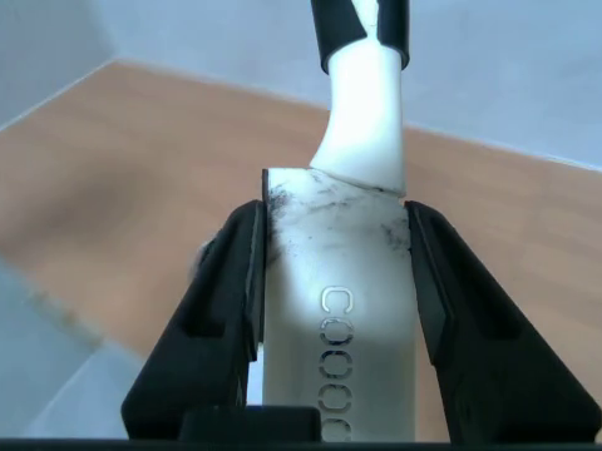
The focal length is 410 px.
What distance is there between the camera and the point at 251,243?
109 millimetres

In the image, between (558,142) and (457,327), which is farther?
(558,142)

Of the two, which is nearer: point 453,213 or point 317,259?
point 317,259

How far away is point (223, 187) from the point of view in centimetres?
73.7

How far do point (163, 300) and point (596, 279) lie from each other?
58.4 cm

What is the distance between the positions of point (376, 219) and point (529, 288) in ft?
1.625

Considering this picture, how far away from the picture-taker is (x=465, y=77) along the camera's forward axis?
2.150ft

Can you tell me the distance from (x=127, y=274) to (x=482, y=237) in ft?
1.749

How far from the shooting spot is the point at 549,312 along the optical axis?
1.650 feet

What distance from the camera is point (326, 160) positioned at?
12.7 cm

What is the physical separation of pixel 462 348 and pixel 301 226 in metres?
0.056

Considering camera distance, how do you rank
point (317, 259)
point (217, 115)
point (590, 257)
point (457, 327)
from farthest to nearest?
point (217, 115), point (590, 257), point (317, 259), point (457, 327)

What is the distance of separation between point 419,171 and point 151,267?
46.4cm

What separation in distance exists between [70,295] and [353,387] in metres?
0.631

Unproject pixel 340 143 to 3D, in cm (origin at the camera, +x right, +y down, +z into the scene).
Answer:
(1.2, -2.6, 12.7)

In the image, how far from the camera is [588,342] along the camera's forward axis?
1.546 feet

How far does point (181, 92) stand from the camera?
99.4 cm

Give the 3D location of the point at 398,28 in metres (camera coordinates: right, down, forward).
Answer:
(0.031, -0.064, 0.131)

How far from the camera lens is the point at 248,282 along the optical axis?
0.097m

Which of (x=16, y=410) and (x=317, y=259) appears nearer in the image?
(x=317, y=259)

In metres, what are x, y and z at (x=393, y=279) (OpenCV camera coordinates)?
(0.026, 0.016, 0.117)

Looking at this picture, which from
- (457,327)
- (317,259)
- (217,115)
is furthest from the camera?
(217,115)

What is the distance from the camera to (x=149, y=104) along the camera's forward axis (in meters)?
0.975
